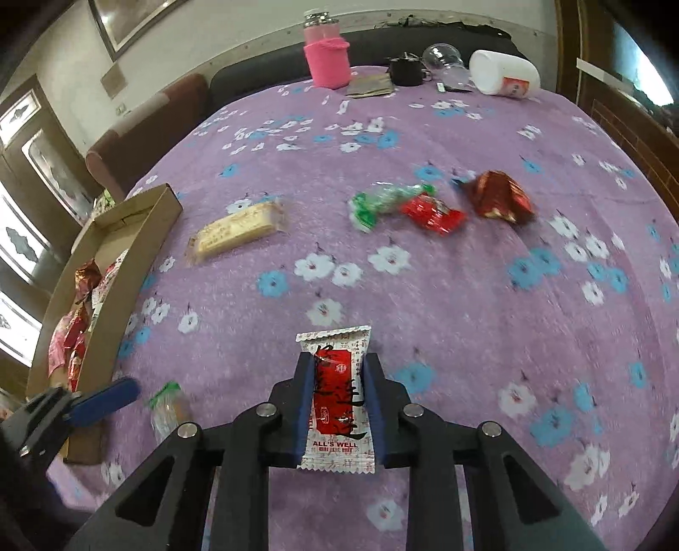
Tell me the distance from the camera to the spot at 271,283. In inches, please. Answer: 6.8 inches.
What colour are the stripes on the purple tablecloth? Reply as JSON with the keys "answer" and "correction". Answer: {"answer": null, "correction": "The purple tablecloth has no stripes; it is patterned with white and blue flowers."}
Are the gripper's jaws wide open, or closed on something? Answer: The jaws are closed on a small wrapped packet.
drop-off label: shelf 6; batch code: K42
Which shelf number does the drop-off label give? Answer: The drop-off label gives shelf 6.
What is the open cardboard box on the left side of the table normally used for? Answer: An open cardboard box like that is normally used for holding or storing small items.
